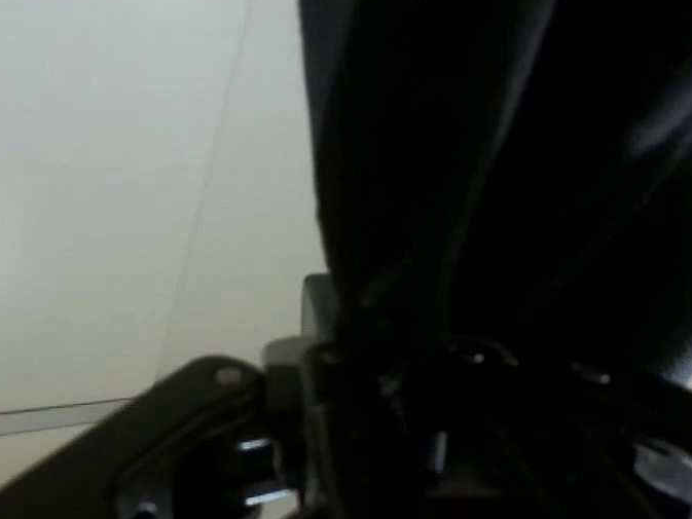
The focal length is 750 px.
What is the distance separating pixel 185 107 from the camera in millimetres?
1804

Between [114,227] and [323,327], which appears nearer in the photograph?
[323,327]

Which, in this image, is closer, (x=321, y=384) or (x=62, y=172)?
(x=321, y=384)

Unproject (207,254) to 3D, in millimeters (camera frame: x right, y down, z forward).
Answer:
(-383, -14, 2039)

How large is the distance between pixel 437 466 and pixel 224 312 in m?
2.078

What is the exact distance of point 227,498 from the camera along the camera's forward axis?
0.402 feet

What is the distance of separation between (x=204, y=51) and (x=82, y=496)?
1798mm

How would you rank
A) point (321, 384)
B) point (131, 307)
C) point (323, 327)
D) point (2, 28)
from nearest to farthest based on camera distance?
point (321, 384)
point (323, 327)
point (2, 28)
point (131, 307)

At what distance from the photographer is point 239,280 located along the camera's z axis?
2154 millimetres

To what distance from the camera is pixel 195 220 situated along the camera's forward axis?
6.442ft

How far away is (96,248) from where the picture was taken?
179.7 centimetres

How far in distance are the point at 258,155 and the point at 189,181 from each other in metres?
0.212

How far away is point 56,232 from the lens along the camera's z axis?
1708 mm

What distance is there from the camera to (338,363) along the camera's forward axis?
0.124 m

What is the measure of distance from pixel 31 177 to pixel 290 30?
0.751 meters

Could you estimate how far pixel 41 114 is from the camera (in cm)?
157.1

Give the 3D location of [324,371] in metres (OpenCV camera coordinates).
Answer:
(-0.004, 0.018, 0.121)

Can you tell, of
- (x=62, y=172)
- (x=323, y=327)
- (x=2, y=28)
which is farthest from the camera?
(x=62, y=172)

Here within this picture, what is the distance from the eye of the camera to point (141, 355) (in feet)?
6.672

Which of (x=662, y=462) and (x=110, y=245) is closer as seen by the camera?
(x=662, y=462)

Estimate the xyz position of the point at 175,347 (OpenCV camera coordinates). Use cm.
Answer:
(-48.7, 25.3, 210.2)

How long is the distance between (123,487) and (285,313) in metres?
2.262

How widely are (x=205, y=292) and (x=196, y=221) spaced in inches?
9.08
